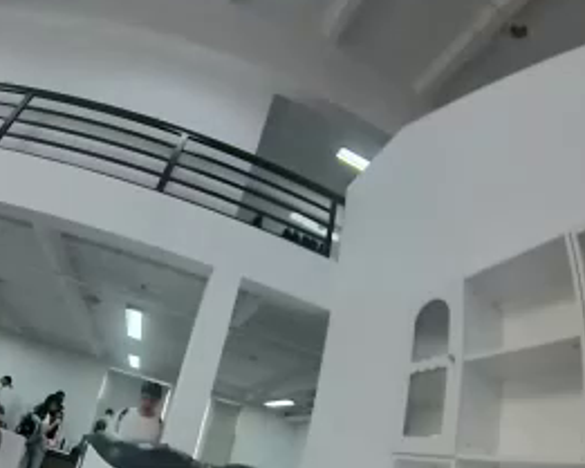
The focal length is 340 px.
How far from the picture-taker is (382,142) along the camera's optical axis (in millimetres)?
4534

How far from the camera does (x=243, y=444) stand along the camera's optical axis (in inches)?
177.65

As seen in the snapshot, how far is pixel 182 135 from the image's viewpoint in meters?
3.15

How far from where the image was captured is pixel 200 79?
391.9cm

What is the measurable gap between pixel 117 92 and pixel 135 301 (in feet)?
7.36

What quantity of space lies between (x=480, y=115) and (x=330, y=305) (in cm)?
166.5

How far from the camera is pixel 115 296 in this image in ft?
11.44

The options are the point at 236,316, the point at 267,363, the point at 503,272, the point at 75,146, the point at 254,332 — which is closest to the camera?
the point at 503,272

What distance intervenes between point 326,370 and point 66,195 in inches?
89.10

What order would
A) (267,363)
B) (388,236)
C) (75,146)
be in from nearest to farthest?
(388,236), (75,146), (267,363)

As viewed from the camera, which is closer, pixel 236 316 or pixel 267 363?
pixel 236 316

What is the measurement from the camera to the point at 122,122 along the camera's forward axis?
9.899ft

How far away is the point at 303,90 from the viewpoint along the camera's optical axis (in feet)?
13.90

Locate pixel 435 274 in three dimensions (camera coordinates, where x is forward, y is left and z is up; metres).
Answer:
(1.757, -0.744, -0.176)

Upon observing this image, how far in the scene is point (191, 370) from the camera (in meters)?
1.95

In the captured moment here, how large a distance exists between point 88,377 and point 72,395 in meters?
0.43

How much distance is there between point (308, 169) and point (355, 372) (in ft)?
10.26

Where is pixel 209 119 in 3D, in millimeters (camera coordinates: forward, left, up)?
(3633, 821, 1222)

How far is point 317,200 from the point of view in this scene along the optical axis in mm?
3576

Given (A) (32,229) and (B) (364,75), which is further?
(B) (364,75)

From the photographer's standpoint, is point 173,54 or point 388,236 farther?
point 173,54

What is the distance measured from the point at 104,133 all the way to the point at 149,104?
72.0cm

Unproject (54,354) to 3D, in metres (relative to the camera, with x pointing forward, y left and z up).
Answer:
(4.729, 4.146, -1.849)
